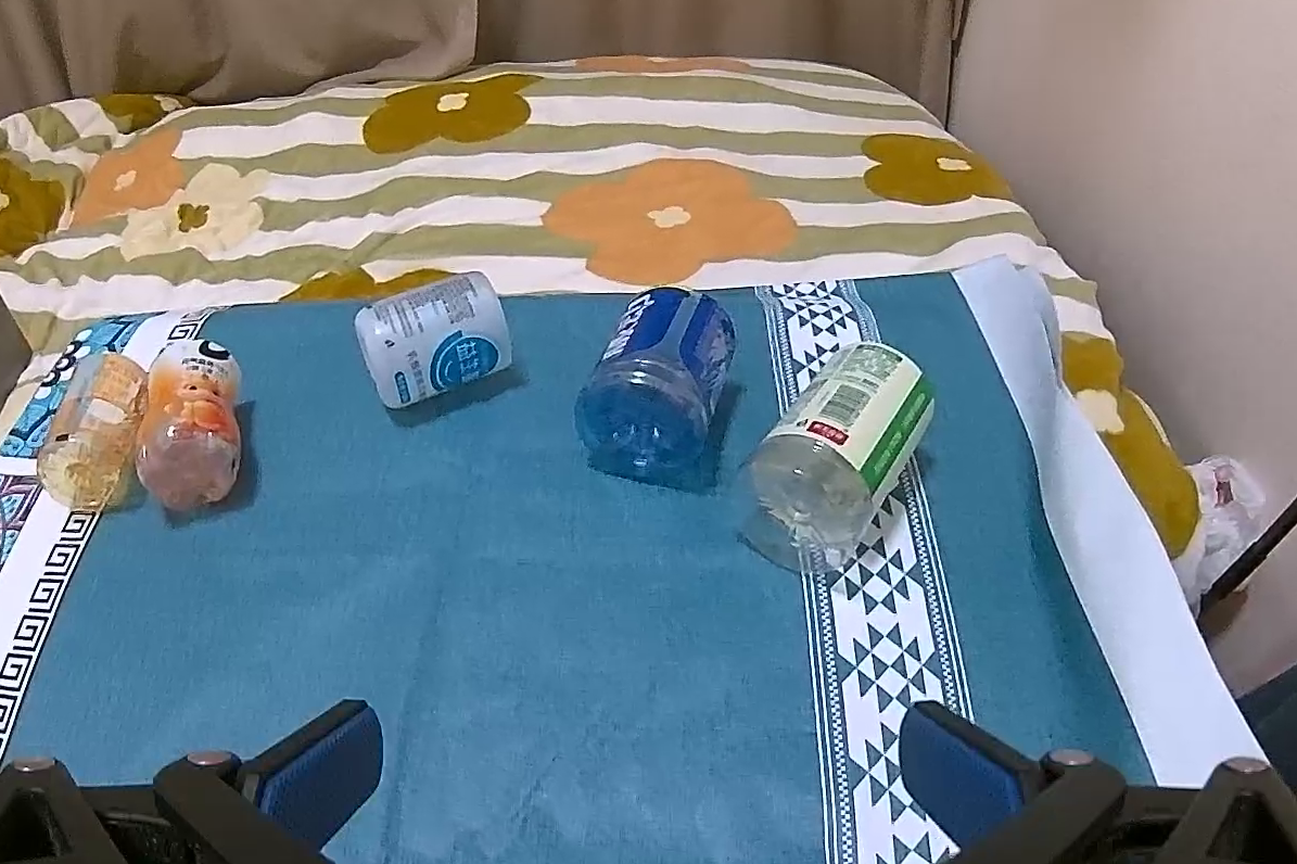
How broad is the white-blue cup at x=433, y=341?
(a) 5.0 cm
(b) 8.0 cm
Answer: b
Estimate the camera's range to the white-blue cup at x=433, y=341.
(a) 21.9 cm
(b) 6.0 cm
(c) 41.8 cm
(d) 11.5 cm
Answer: c
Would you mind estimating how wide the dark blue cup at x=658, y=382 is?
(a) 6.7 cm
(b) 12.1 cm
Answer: a
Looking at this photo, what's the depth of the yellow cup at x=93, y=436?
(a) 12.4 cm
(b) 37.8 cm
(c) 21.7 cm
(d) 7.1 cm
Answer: b
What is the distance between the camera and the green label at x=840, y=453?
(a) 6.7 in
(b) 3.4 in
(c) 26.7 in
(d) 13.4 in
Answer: d
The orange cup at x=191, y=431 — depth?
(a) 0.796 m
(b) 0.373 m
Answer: b
